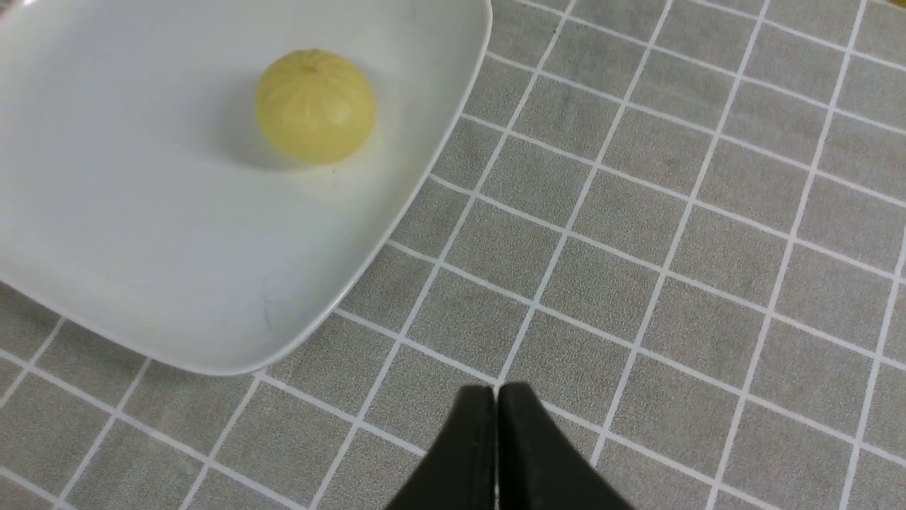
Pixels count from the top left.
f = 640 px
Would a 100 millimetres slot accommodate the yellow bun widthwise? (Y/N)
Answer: Y
